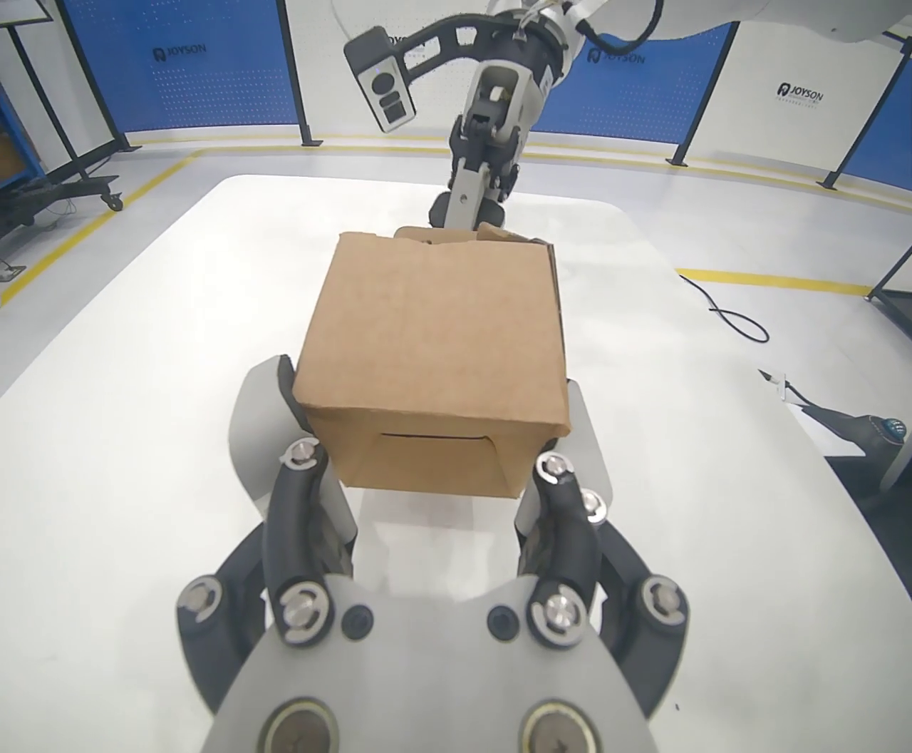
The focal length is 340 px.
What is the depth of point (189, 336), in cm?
26.8
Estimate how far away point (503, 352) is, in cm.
10.3
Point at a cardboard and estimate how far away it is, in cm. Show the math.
Position in the image: (432, 375)
Opposite edges: (297, 368), (563, 359)
Span in the image = √((563 − 297)² + (368 − 359)²) = 266 px
Physical span ≈ 8.0 cm
Depth = focal length × physical span / span in the image = 340 × 8.0 / 266 = 10.2 cm
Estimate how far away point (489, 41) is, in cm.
24.3
